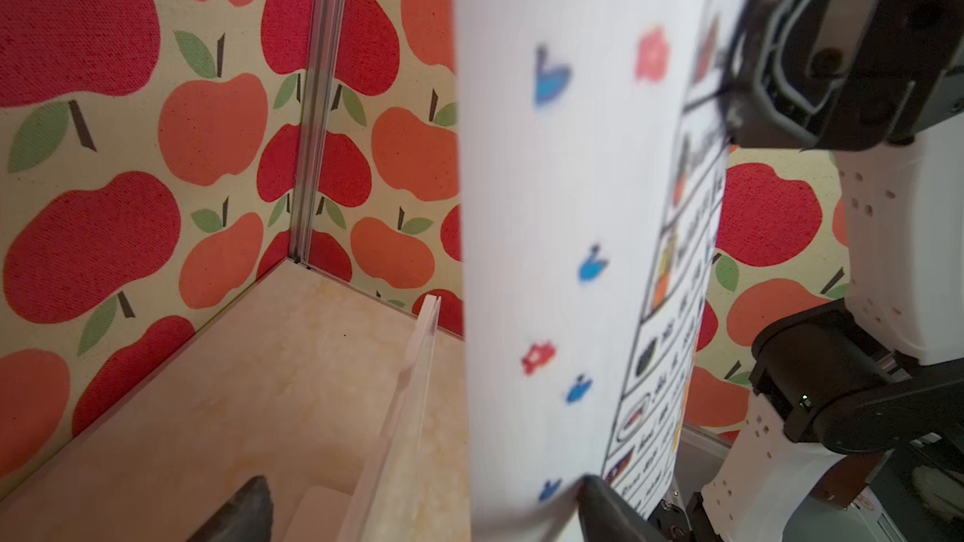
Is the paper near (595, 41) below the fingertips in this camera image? no
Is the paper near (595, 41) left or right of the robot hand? right
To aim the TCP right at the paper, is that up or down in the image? up
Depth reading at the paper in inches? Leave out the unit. 1.7
